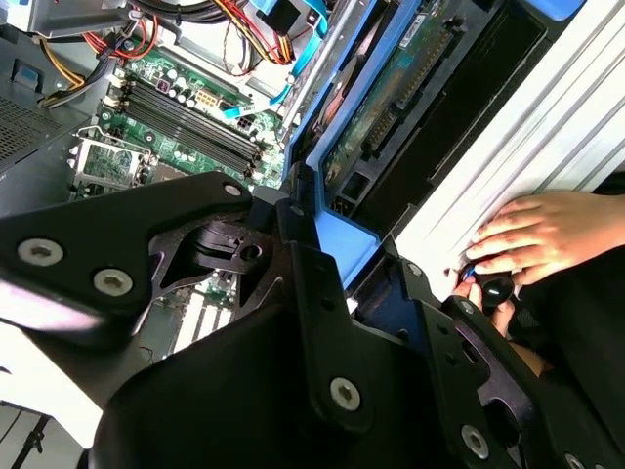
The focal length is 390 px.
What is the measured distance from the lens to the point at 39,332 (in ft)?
0.206

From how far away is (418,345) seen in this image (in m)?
0.093

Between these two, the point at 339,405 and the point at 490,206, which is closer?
the point at 339,405

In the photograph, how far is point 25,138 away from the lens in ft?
1.018

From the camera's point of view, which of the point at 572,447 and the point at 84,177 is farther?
the point at 84,177

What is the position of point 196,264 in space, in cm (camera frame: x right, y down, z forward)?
(-3.1, 0.9, 10.5)

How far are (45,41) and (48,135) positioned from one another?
0.074 meters

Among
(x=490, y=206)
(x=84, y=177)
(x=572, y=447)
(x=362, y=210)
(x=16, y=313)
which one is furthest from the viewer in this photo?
(x=490, y=206)

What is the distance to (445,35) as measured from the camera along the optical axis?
115 millimetres

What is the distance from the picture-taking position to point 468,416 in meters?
0.074

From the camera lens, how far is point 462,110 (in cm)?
12.0

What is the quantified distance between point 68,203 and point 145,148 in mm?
352

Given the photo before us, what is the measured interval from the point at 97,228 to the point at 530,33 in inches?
4.83

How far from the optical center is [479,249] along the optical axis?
463 mm

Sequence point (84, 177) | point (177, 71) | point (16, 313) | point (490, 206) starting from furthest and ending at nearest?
point (490, 206) > point (84, 177) > point (177, 71) > point (16, 313)

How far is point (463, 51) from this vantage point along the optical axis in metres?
0.114

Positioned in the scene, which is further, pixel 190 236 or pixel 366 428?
pixel 190 236

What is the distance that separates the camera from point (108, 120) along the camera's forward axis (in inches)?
14.91

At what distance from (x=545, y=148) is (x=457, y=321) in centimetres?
39.1

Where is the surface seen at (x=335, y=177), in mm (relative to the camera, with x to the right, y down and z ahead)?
(9, -21, 146)

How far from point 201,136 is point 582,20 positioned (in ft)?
1.242

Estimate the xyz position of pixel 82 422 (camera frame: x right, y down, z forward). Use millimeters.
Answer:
(-39, 32, 65)

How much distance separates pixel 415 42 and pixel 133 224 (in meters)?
0.102
